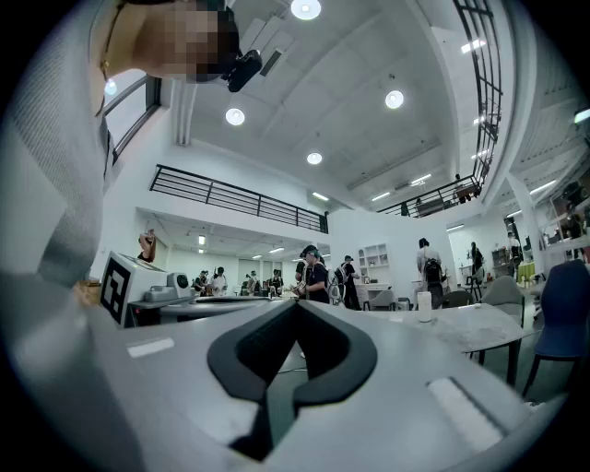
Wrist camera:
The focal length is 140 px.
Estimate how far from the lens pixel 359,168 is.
20.1 feet.
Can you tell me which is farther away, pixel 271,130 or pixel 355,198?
Farther: pixel 355,198
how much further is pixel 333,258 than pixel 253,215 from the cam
By about 3.8 feet.
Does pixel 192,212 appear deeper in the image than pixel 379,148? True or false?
false
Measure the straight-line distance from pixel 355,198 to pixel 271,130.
Estimated: 19.8 feet.
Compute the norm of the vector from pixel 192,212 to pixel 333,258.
Estimated: 15.5 feet.
